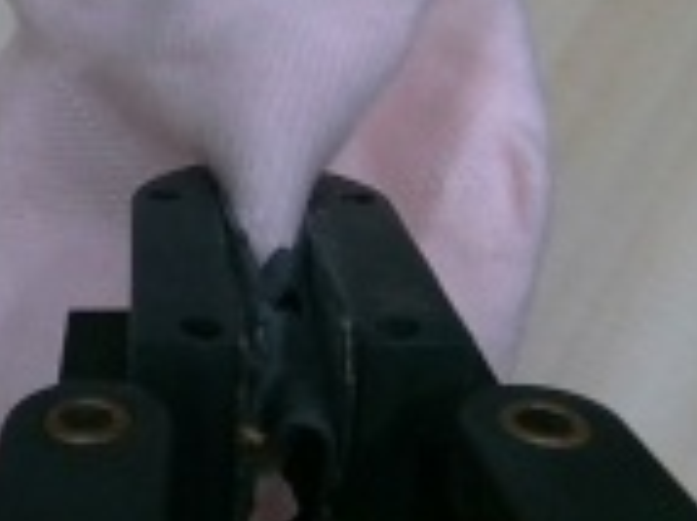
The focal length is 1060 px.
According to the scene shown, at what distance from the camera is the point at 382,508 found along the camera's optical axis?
82mm

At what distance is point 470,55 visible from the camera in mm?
123

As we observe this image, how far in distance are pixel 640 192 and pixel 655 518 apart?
0.148 meters

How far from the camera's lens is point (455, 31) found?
123 mm

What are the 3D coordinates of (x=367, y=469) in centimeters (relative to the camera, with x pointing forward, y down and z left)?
(8.2, 1.6, -0.1)

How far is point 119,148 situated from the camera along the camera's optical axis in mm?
112

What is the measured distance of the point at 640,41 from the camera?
219 mm

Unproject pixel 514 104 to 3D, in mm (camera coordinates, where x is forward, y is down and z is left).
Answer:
(123, -18, -18)

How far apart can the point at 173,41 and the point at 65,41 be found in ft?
0.047

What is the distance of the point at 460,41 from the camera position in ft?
0.404

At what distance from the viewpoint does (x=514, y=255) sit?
0.398 ft

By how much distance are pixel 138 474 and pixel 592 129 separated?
6.38 inches

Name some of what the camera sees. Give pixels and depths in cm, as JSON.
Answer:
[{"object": "sock", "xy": [236, 85], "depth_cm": 10.3}]

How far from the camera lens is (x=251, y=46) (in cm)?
10.4
